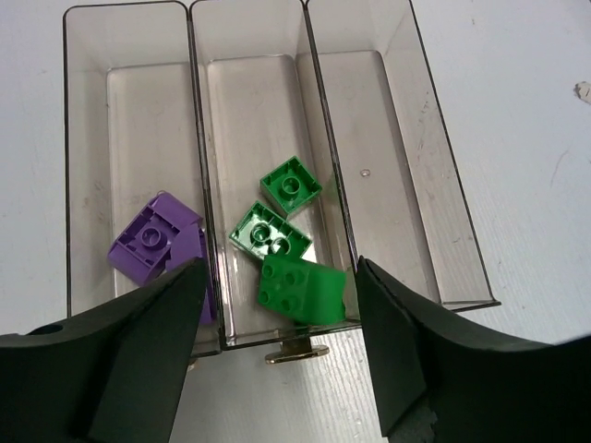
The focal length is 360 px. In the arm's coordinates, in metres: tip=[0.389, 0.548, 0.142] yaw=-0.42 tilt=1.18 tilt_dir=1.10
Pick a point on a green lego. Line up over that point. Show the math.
Green lego: pixel (302, 290)
Spot straight below the gripper: (271, 290)
Gap right in the picture ≈ 0.020 m
Gap up in the picture ≈ 0.000 m
Picture right, in the arm's axes = (cos(yaw), sin(yaw)) = (cos(-0.42), sin(-0.42)) = (0.913, -0.408)
Picture up, in the arm's axes = (-sin(yaw), cos(yaw)) = (0.408, 0.913)
Move = gap right * picture right + gap up * picture up = 0.020 * (0.913, -0.408) + 0.000 * (0.408, 0.913) = (0.018, -0.008) m
Goal = tip + move = (0.389, 0.548) + (0.018, -0.008) = (0.407, 0.540) m
Distance to move = sqrt(0.018^2 + (-0.008)^2) = 0.01970 m
Lined up before the move (within 0.02 m)? 0.01970 < 0.02, so yes
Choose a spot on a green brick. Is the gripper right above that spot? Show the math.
Green brick: pixel (263, 234)
Spot straight below the gripper: (271, 290)
Gap right in the picture ≈ -0.005 m
Gap up in the picture ≈ 0.039 m
Picture right, in the arm's axes = (cos(yaw), sin(yaw)) = (cos(-0.42), sin(-0.42)) = (0.913, -0.408)
Picture up, in the arm's axes = (-sin(yaw), cos(yaw)) = (0.408, 0.913)
Move = gap right * picture right + gap up * picture up = -0.005 * (0.913, -0.408) + 0.039 * (0.408, 0.913) = (0.011, 0.038) m
Goal = tip + move = (0.389, 0.548) + (0.011, 0.038) = (0.400, 0.586) m
Distance to move = sqrt(0.011^2 + 0.038^2) = 0.040 m
Lined up (within 0.02 m)? 0.040 >= 0.02, so no
